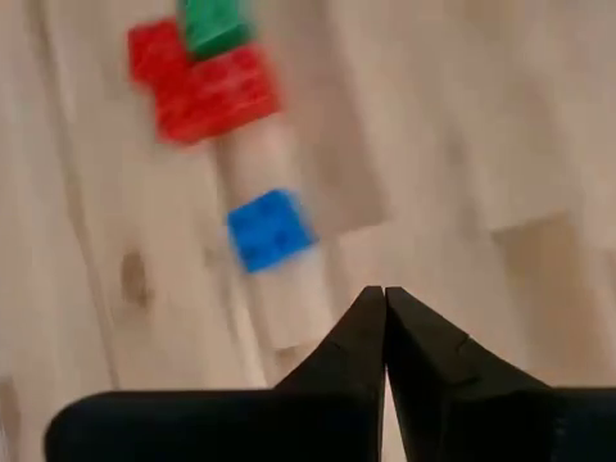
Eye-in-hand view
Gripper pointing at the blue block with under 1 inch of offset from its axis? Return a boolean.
False
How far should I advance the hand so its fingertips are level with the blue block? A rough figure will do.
About 4 inches
